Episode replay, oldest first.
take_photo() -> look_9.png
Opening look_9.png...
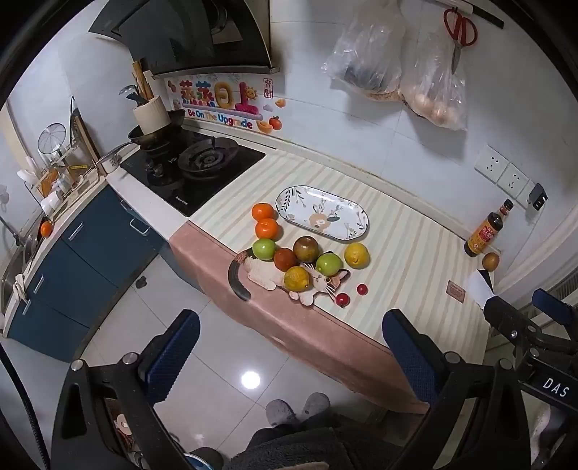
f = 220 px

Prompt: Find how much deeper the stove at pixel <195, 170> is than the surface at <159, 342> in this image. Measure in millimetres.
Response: About 633 mm.

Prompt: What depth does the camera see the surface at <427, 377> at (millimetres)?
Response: About 66 mm.

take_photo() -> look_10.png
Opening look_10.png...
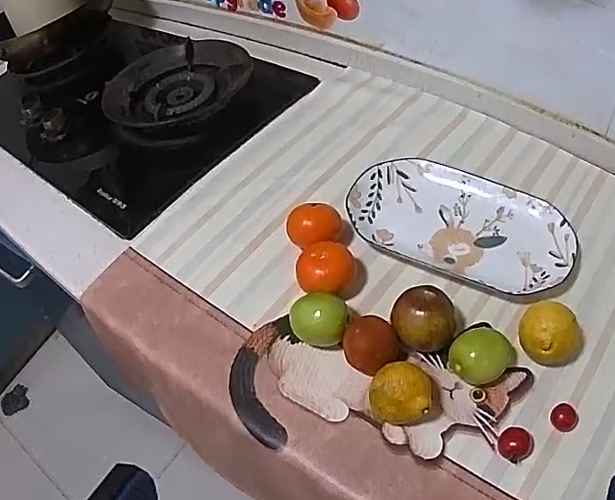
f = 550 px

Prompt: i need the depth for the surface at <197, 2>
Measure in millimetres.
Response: About 1034 mm.

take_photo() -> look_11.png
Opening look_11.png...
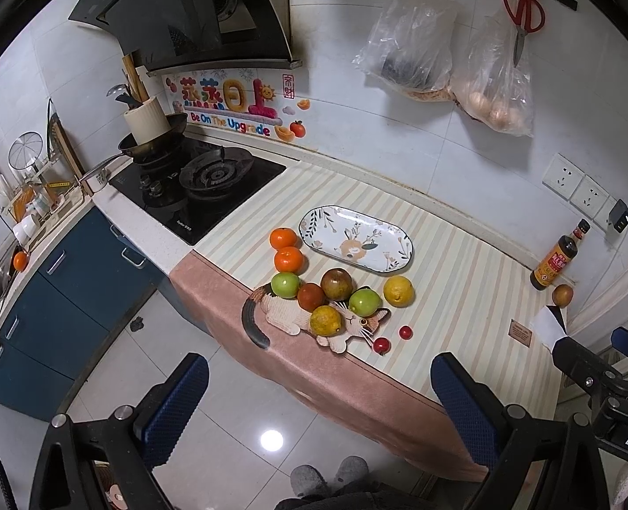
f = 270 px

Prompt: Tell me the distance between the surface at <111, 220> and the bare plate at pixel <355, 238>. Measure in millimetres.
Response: About 823 mm.

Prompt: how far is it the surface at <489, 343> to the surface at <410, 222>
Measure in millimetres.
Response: About 380 mm.

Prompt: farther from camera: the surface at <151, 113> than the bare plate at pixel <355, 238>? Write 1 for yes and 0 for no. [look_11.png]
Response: 1

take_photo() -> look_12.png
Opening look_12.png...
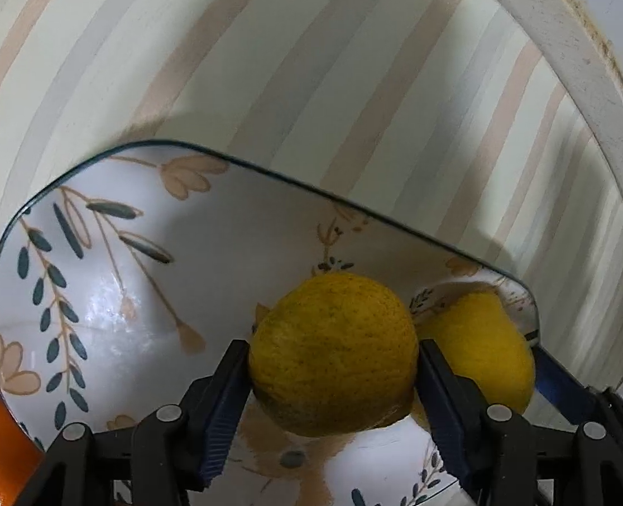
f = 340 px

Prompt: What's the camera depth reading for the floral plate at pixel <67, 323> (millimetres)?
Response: About 106 mm.

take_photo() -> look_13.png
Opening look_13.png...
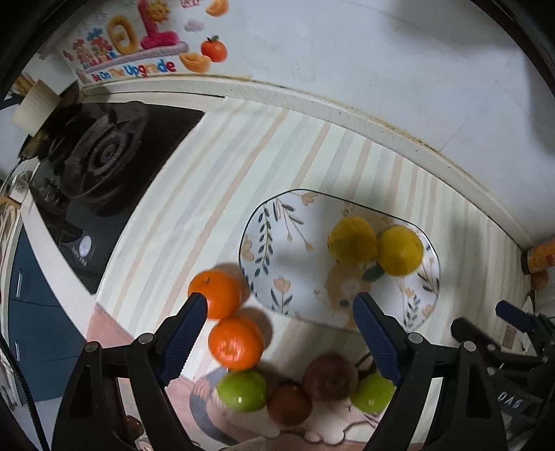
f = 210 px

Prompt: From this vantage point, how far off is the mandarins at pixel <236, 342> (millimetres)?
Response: About 199 mm.

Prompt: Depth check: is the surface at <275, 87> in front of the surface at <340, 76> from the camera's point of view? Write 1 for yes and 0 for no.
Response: 0

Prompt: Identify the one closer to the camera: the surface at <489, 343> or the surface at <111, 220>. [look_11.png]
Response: The surface at <489, 343>.

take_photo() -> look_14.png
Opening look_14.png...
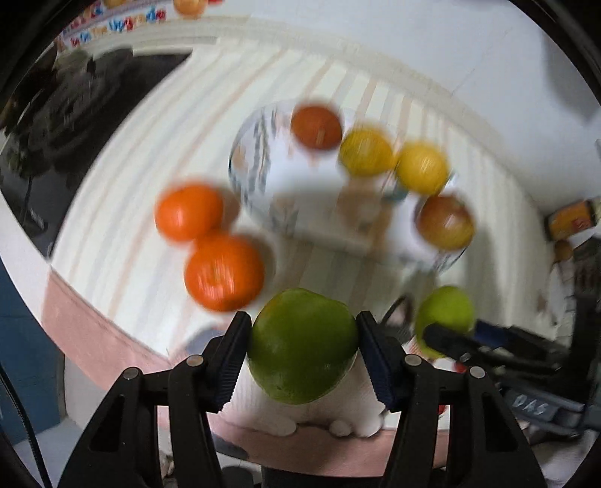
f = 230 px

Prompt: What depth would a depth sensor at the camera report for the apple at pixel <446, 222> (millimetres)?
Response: About 177 mm.

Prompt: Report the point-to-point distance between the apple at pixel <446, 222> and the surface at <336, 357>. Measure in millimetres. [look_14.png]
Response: About 161 mm.

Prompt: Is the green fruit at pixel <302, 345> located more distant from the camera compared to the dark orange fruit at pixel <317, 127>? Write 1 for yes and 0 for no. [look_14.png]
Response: 0

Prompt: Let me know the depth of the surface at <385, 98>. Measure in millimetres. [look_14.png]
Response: About 276 mm.

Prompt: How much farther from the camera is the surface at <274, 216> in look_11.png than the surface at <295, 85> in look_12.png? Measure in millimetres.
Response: 593 mm.

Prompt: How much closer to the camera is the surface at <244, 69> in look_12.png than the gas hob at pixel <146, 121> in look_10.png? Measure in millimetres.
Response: 660 mm.

